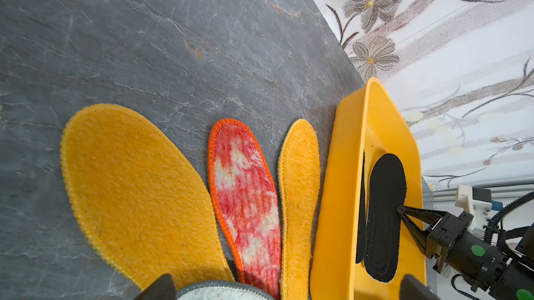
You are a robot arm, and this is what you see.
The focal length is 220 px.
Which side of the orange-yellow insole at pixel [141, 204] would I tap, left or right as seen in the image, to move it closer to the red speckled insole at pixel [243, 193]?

left

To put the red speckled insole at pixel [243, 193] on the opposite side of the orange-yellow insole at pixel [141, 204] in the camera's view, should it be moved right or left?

left

